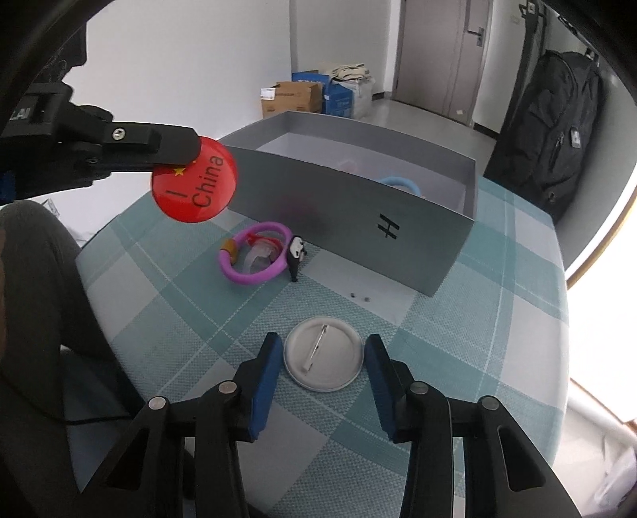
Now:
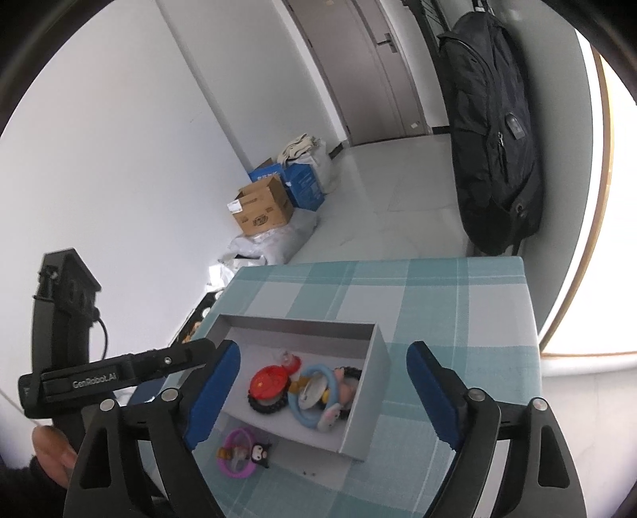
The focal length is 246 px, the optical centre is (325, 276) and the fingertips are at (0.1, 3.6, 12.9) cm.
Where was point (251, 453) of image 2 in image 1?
[286, 246]
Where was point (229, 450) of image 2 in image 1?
[240, 247]
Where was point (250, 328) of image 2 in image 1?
[312, 136]
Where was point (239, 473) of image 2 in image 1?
[251, 274]
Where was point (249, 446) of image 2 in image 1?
[287, 237]
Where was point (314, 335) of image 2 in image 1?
[396, 157]
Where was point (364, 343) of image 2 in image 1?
[458, 185]
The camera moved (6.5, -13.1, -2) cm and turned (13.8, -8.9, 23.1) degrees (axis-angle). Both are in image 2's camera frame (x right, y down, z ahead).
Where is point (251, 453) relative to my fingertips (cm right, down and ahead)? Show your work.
Match in image 1: (286, 246)
Lens distortion: too large to triangulate
Depth by eye ≈ 16.4 cm
Right of the camera ≈ -6.4 cm
Down from the camera ≈ 15.2 cm
Offset = (right, down, depth) − fingertips = (-6.4, 15.2, 16.4) − (0.1, 3.6, 12.9) = (-6.5, 11.6, 3.5) cm
Between the fingers? no
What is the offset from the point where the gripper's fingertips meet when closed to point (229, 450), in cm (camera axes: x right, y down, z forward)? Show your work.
Match in image 1: (240, 247)
Lens distortion: too large to triangulate
Depth by eye ≈ 18.1 cm
Right of the camera ≈ -9.3 cm
Down from the camera ≈ 17.0 cm
Offset = (right, down, depth) − fingertips = (-9.3, 17.0, 18.1) − (0.1, 3.6, 12.9) = (-9.4, 13.4, 5.2) cm
Between the fingers? no
